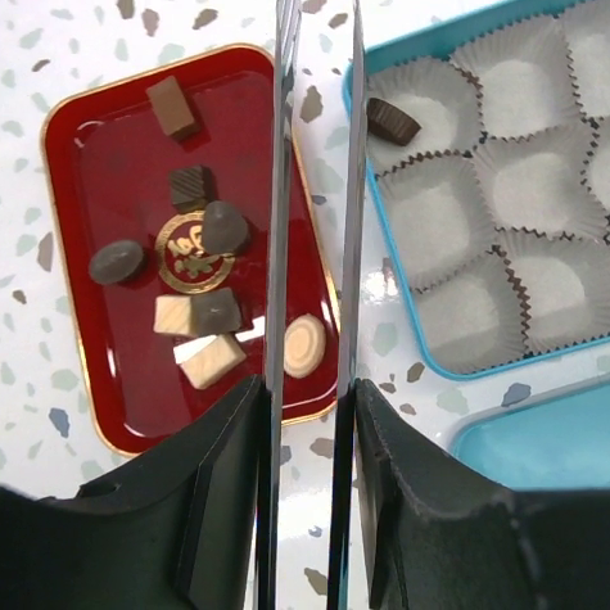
**Question:** To grab the red tray at column 105, row 148, should the gripper move toward the right or left side of the image?
**Answer:** left

**Question:** If I push the red tray at column 105, row 148 from its left side, will it move toward the centre or away from the centre of the photo?
**Answer:** toward the centre

